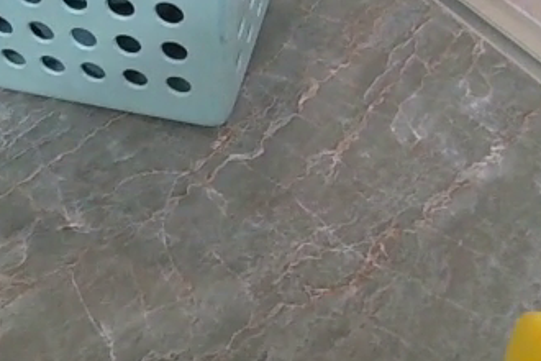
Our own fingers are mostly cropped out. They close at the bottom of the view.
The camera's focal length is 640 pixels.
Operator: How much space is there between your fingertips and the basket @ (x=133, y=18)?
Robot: about 4.4 inches
